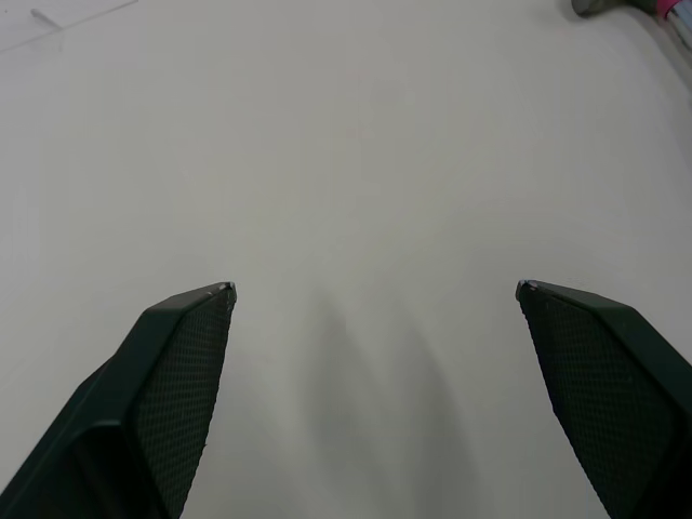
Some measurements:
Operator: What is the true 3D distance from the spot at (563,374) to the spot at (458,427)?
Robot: 57 mm.
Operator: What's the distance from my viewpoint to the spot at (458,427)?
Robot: 130 mm.
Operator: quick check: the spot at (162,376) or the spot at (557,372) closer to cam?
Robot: The spot at (162,376).
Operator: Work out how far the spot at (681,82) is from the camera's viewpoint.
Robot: 182 mm.
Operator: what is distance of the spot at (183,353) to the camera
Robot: 70 mm.
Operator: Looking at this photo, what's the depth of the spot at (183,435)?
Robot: 69 mm.
